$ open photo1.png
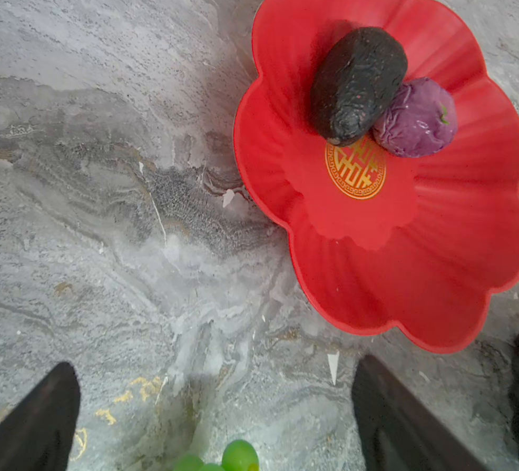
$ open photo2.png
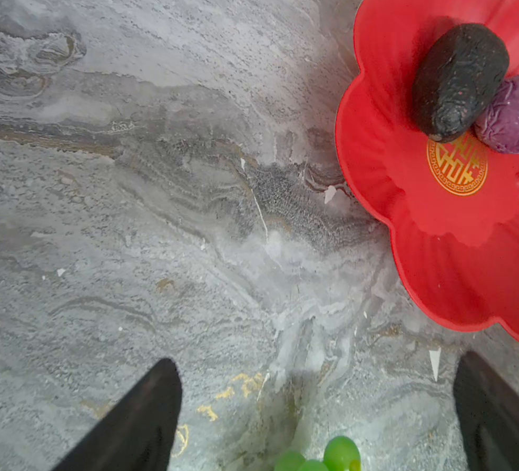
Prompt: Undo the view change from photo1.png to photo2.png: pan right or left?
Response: right

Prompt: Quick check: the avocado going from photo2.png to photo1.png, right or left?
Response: left

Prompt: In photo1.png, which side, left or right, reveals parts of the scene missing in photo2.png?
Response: right

